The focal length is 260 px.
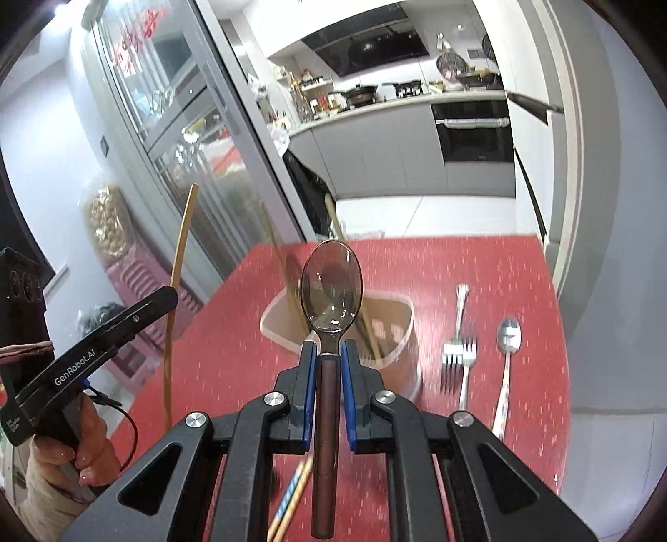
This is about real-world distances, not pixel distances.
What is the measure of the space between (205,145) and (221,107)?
0.214m

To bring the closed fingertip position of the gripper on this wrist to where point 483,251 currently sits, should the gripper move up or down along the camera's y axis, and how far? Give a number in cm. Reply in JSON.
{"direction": "up", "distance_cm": 9.9}

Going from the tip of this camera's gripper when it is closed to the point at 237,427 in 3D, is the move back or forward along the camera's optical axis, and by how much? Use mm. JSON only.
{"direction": "back", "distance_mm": 66}

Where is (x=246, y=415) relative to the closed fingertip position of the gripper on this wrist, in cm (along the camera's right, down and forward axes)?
(-2.6, 0.4, -6.0)

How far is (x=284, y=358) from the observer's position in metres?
0.394

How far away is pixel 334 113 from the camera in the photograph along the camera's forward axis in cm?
188.9

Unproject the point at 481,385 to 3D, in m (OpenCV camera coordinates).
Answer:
(0.183, 0.119, 0.247)

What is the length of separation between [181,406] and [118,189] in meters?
1.395

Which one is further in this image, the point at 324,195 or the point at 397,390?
the point at 324,195

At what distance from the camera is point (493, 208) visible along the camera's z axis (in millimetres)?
1417

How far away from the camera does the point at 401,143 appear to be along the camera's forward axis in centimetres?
162.3

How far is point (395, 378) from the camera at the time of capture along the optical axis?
0.684 feet

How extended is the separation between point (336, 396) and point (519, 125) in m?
1.066

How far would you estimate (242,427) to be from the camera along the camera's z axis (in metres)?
0.064

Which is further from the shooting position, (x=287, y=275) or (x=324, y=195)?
(x=324, y=195)

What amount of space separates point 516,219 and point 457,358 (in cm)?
121.3

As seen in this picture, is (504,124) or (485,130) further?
(485,130)

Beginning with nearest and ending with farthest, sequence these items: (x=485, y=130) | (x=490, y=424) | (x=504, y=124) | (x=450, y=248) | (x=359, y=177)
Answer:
(x=490, y=424) < (x=450, y=248) < (x=504, y=124) < (x=485, y=130) < (x=359, y=177)

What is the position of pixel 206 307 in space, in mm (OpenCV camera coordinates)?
(-308, 59, 609)

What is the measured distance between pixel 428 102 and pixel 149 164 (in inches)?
65.66

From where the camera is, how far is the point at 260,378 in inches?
14.88

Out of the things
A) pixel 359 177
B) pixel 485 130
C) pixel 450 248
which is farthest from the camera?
pixel 359 177

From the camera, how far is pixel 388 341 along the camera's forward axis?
0.270 m

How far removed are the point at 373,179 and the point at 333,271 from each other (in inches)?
81.73

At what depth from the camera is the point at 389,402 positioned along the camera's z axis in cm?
7.6

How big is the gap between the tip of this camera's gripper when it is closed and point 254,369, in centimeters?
31.1

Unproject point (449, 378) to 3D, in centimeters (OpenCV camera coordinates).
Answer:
(14.8, 11.3, 27.0)
